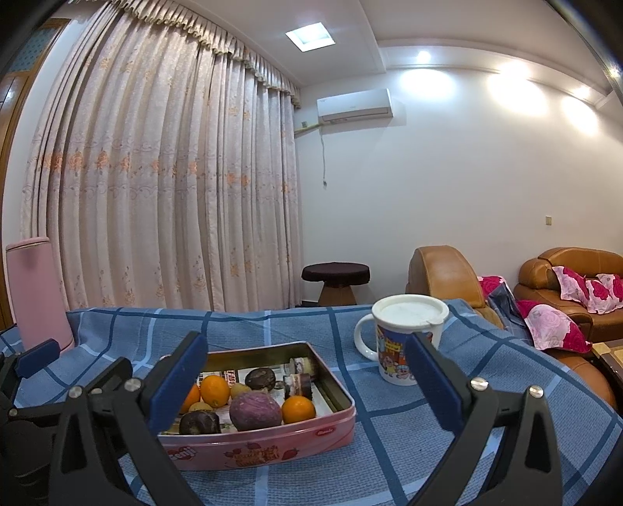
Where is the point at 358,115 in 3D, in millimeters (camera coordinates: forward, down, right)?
(2152, -1623, 580)

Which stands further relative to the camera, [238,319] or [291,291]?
[291,291]

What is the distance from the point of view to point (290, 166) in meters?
2.402

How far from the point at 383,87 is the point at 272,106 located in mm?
1273

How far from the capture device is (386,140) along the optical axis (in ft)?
7.112

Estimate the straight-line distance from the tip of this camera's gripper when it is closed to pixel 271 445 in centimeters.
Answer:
11.6

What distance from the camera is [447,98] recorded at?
1743 mm

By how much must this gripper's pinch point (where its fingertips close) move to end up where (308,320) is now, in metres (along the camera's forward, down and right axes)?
(0.245, 0.049, 0.005)

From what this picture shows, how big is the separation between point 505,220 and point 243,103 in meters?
2.763

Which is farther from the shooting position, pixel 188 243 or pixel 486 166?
pixel 486 166

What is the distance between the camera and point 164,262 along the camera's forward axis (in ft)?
4.080

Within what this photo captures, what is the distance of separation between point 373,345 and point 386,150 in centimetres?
240.2

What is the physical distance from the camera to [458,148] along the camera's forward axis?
183.8cm

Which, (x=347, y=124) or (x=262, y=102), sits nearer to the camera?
(x=262, y=102)

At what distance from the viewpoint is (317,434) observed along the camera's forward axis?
16.5 cm

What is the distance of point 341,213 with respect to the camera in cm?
254.2

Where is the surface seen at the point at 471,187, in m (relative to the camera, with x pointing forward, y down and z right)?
(1.871, -0.798, 1.688)

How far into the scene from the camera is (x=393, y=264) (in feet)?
7.870

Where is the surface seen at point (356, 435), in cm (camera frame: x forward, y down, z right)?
(18.9, 16.7, 5.2)

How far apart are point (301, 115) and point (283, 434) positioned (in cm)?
304.5

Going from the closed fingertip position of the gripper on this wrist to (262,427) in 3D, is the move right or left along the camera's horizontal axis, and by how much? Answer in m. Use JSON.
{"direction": "left", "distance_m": 0.037}

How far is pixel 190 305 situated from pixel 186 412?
1.365m

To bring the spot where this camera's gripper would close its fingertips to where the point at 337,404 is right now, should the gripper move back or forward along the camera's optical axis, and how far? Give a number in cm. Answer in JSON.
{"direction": "forward", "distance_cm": 9.5}

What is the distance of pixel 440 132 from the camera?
1886 millimetres

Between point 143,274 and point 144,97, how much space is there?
1.086 m

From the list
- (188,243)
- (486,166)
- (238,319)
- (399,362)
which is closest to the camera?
(399,362)

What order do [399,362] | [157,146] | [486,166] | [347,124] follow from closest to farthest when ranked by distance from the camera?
[399,362], [157,146], [486,166], [347,124]
